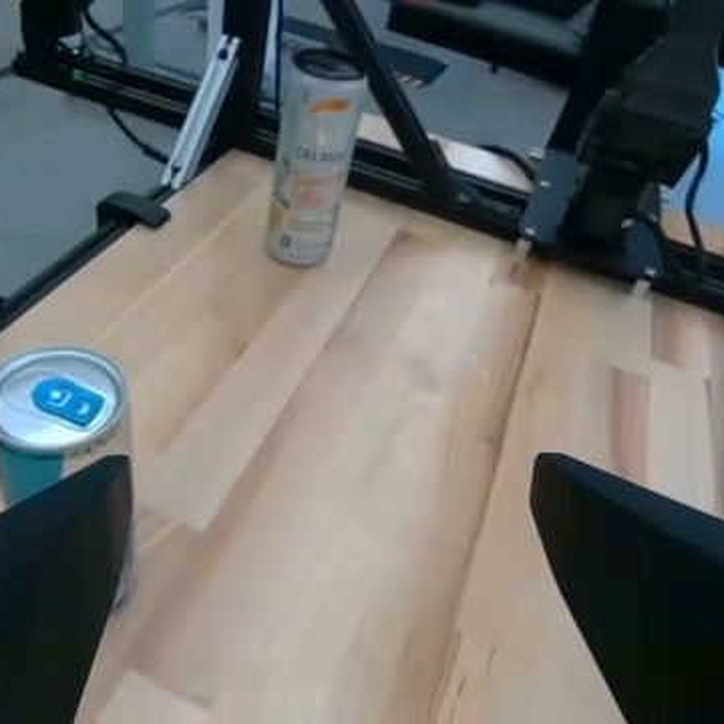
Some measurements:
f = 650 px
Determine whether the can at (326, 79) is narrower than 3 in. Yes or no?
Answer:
Yes
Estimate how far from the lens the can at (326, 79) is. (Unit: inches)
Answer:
17
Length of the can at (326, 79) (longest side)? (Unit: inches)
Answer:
6
